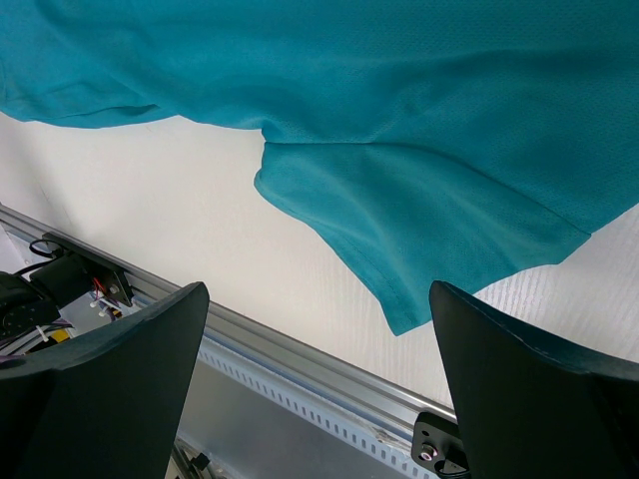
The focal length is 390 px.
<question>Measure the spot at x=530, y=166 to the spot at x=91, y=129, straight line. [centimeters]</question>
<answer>37.8 centimeters</answer>
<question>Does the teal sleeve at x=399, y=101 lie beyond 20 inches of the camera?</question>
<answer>No</answer>
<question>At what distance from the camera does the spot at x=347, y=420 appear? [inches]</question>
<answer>15.2 inches</answer>
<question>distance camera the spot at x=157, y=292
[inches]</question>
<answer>19.0 inches</answer>
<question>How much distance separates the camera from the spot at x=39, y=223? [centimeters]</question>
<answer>60.4 centimeters</answer>
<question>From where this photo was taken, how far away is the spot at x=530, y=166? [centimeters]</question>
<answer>16.9 centimeters</answer>
